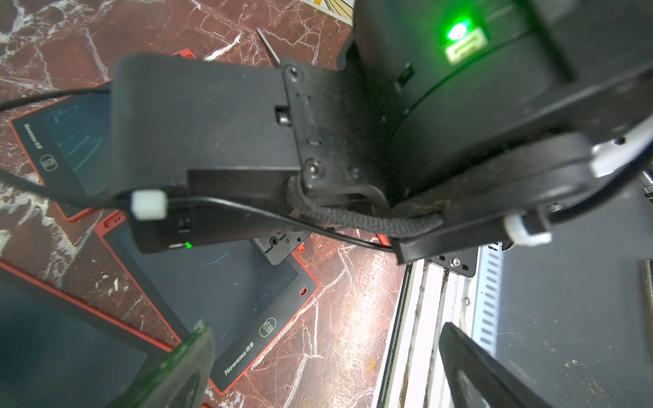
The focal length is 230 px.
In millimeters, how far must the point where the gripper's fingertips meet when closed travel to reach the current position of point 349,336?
207

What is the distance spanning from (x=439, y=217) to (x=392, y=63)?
4.8cm

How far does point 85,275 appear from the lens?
24.5cm

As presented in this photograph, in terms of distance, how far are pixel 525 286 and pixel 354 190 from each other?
38.8 centimetres

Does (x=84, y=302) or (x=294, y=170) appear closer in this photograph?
(x=294, y=170)

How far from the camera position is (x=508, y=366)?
0.956ft

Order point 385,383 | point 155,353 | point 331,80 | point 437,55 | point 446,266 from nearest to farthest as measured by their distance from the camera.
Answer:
point 437,55 → point 331,80 → point 155,353 → point 385,383 → point 446,266

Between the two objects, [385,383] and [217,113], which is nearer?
[217,113]

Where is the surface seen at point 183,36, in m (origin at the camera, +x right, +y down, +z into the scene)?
(-0.218, -0.239, 0.350)

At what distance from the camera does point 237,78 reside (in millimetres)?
73

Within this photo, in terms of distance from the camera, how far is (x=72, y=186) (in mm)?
263

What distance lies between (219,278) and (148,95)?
24.3 centimetres

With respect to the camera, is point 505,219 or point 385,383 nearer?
point 505,219

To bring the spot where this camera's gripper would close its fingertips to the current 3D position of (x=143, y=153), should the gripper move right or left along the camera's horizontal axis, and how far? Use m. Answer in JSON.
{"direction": "left", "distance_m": 0.045}

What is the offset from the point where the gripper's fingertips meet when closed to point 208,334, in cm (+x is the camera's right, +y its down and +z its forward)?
(-4.7, -0.1, -0.4)

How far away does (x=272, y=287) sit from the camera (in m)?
0.271

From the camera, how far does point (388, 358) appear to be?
0.904 ft

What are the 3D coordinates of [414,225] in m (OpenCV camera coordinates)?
(0.029, 0.007, 0.076)

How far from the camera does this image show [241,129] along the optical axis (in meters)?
0.068

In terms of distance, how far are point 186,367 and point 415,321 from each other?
0.943 ft

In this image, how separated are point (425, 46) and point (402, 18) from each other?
1.3 centimetres

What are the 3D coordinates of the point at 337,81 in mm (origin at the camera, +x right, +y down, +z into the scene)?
(5, -46, 93)

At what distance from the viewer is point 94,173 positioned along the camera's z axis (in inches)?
10.65

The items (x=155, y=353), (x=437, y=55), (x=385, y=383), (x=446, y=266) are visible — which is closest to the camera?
(x=437, y=55)

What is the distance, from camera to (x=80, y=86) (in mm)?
300

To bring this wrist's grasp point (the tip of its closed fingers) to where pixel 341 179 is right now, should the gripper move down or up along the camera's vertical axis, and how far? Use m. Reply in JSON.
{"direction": "up", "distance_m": 0.058}

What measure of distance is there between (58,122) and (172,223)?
1.189 ft
